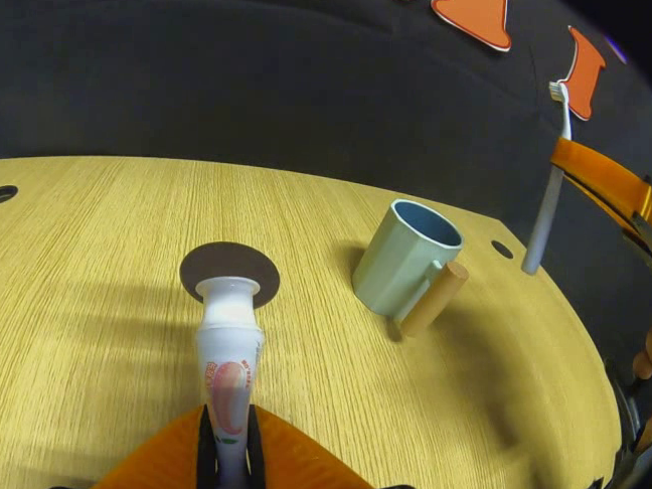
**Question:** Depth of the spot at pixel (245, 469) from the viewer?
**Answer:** 8.8 centimeters

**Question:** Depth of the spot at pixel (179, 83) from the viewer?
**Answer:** 40.9 centimeters

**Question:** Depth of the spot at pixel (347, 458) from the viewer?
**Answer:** 18.0 centimeters

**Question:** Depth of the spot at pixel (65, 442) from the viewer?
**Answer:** 10.7 centimeters

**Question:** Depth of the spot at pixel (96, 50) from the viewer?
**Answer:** 31.7 centimeters

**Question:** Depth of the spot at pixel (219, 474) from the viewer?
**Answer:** 8.3 centimeters

